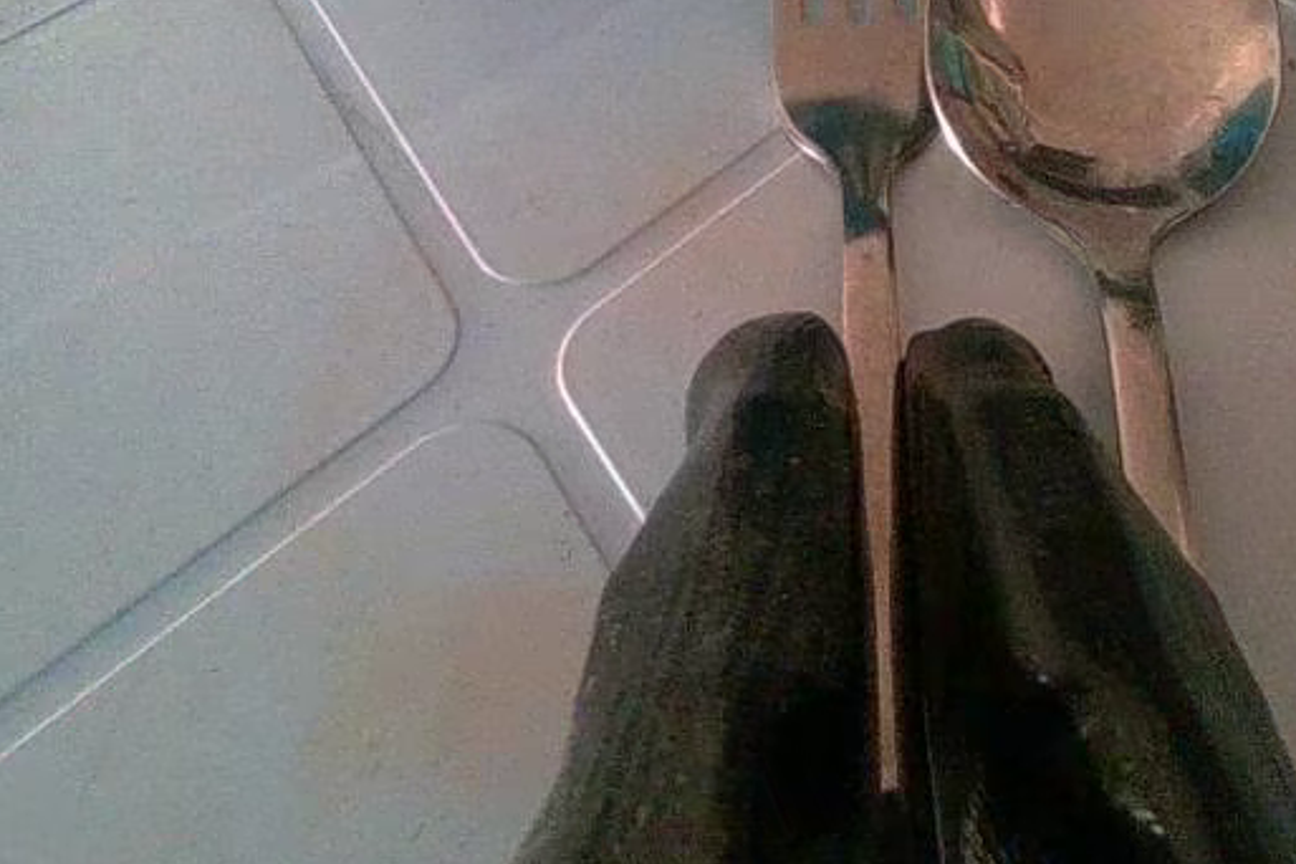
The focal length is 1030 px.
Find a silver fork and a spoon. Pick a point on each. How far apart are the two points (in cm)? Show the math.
Silver fork: at (850, 82), depth ≈ 12.9 cm
Spoon: at (1102, 11), depth ≈ 11.7 cm
Offset in the image plane ≈ 2.8 cm
Depth offset = 12.9 − 11.7 = 1.2 cm
Distance = √(offset in the image plane² + depth offset²) = √(2.8² + 1.2²) = 3.0 cm
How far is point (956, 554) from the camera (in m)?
0.07
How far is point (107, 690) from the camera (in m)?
0.10
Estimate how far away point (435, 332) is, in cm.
11.5
